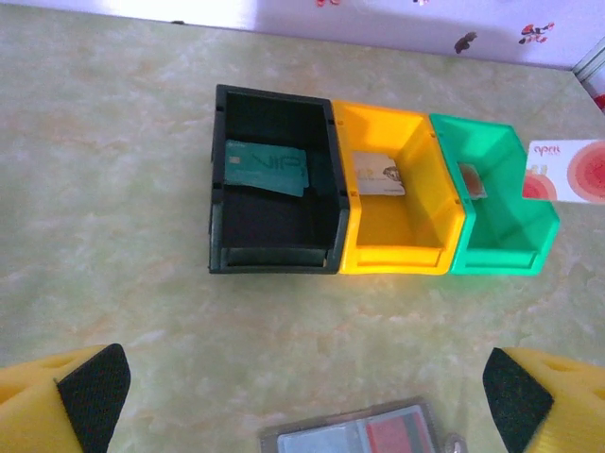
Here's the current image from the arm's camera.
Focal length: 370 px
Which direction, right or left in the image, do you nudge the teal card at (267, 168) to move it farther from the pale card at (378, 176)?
left
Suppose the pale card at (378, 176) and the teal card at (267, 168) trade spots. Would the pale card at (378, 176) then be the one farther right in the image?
no
